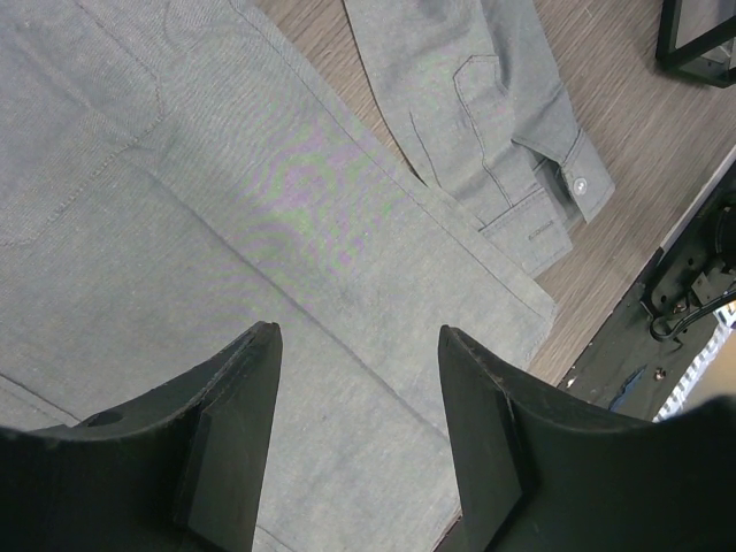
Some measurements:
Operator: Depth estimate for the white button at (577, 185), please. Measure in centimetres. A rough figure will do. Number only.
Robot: 30
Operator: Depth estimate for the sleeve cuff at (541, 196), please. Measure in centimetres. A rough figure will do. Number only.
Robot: 29
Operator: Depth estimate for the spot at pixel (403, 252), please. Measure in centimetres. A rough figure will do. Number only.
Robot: 27
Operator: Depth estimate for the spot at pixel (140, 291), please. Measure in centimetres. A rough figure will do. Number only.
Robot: 22
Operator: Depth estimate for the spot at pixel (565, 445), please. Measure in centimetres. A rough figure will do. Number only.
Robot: 6
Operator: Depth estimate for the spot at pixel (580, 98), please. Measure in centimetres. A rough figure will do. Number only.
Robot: 31
